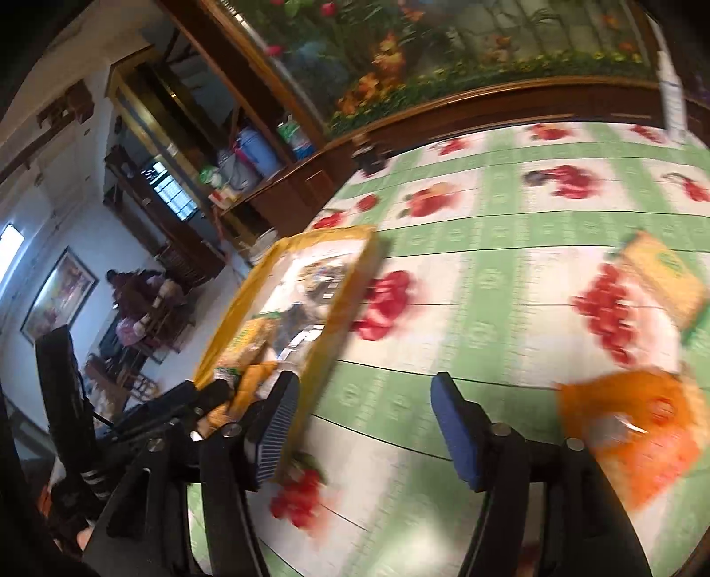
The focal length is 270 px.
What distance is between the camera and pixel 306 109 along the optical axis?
45.58 inches

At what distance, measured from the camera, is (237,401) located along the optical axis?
0.27 meters

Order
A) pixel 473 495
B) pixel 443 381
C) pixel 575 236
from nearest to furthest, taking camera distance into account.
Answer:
pixel 443 381
pixel 473 495
pixel 575 236

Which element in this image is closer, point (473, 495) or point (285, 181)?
point (473, 495)

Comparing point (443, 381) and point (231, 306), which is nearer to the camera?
point (443, 381)

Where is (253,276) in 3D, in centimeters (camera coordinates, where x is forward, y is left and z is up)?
(38.5, 16.3, 4.4)

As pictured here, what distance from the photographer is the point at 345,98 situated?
1.07 meters

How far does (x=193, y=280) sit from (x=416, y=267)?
14.056ft

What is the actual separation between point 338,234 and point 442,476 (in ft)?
1.00

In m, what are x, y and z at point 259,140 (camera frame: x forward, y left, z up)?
(1.335, 0.616, 0.986)

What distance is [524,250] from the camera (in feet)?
0.73

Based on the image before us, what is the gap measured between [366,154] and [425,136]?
0.74m

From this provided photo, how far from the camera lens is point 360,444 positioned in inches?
7.58

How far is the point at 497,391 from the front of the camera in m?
0.17

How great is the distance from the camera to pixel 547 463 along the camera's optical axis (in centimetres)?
6.0

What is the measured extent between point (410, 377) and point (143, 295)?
3277mm

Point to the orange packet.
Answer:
(635, 426)

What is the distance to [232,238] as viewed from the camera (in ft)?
7.14
